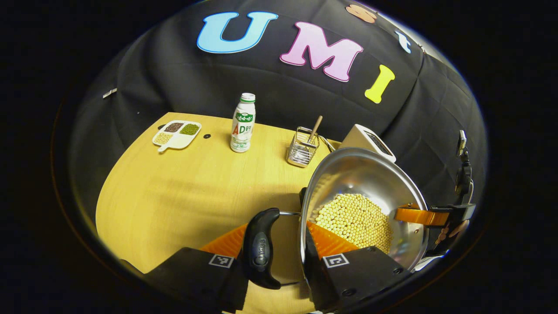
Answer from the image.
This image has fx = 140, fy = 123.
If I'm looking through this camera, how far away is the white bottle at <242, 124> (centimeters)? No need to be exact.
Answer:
The camera is 36 centimeters from the white bottle at <242, 124>.
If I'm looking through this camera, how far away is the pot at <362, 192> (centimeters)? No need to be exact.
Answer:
The camera is 23 centimeters from the pot at <362, 192>.
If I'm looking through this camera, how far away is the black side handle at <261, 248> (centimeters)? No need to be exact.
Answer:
The camera is 8 centimeters from the black side handle at <261, 248>.
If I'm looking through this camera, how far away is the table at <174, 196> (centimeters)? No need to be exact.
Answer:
The camera is 25 centimeters from the table at <174, 196>.
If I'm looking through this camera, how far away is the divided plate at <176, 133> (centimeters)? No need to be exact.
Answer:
The camera is 38 centimeters from the divided plate at <176, 133>.
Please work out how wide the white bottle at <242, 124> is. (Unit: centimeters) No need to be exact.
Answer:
I'd estimate 6 centimeters.
